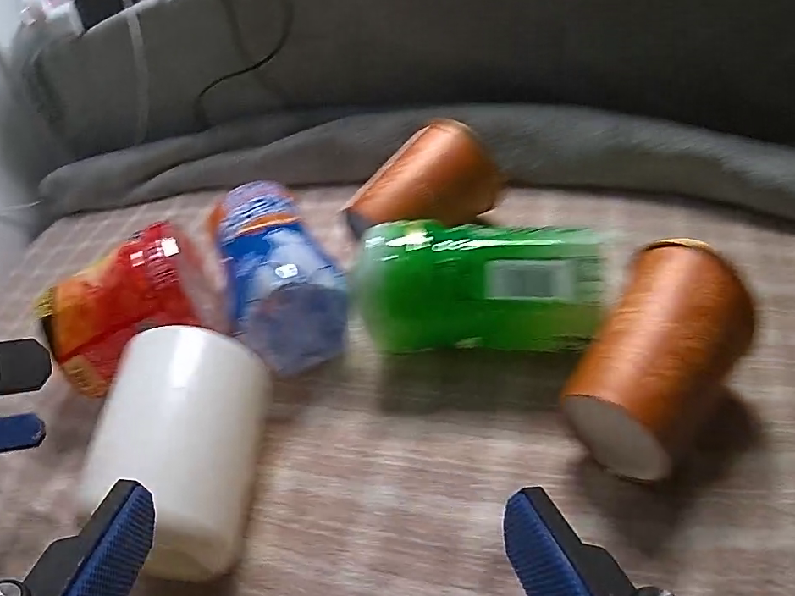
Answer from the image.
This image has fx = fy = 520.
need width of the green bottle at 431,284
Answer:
5.4 cm.
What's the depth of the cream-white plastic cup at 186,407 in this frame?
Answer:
19.4 cm.
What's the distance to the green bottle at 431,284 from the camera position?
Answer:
21.6 cm.
